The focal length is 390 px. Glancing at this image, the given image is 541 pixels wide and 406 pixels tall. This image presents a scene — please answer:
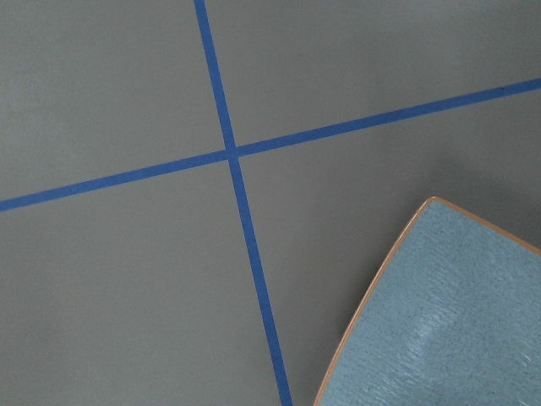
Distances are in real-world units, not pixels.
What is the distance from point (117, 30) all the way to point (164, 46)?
0.049 metres

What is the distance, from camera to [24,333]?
0.371 metres

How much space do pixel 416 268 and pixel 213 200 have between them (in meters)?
0.190

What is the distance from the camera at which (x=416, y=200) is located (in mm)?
373

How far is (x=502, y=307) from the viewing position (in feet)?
1.066

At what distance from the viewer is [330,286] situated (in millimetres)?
370

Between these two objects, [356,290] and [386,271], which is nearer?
[386,271]

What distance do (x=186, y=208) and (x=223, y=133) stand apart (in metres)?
0.081

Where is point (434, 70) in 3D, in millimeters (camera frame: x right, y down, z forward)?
(159, -130, 379)

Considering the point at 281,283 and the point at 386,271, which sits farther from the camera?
the point at 281,283

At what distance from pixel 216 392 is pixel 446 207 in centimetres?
26.3

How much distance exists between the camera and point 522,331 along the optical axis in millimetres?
323

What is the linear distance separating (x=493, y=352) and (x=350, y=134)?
225mm

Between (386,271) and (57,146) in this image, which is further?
(57,146)

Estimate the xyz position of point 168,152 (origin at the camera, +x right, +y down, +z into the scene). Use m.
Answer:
(-0.098, -0.050, 0.378)

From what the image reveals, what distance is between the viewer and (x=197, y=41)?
1.260 feet

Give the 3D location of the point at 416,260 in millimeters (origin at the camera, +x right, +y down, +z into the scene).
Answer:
(118, 46, 319)

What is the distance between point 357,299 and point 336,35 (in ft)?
0.837

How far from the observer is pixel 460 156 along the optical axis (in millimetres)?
374

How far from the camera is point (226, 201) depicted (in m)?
0.375

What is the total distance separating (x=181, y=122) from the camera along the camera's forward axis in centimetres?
38.0
